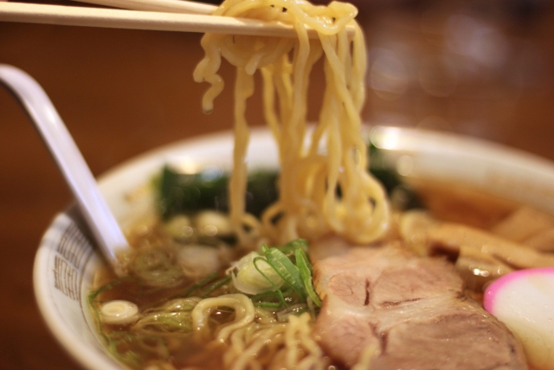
- Which is more close to camera, the spot at (520, 190) or the spot at (267, 42)?
[A] the spot at (520, 190)
[B] the spot at (267, 42)
- B
- In this picture, how far from the camera is the spot at (247, 58)?
[A] 22.2 cm
[B] 86.7 cm
[C] 43.9 cm
- A
- Along the viewing direction, how far away is the green leafy vegetable located at (306, 275)?
[A] 21.7 cm
[B] 14.3 cm
- A
- How much distance separates the camera from the spot at (252, 312)?
[A] 38.9 cm
[B] 21.2 cm
- B
- I need the actual distance from the spot at (520, 190) to the green leafy vegetable located at (306, 275), not the on-screen one.
[A] 7.5 cm
[B] 2.4 cm
[C] 13.5 cm
[D] 4.2 cm
- C
